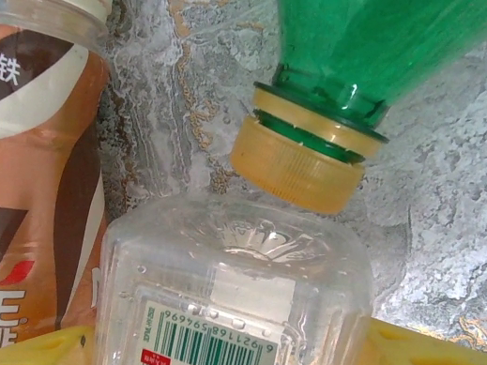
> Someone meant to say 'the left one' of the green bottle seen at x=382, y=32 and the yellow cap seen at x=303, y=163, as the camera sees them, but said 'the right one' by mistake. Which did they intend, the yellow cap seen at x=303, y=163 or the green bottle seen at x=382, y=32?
the yellow cap
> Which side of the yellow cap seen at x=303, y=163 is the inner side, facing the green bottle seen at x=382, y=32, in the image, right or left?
right
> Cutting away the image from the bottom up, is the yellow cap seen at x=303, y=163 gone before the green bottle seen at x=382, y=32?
yes
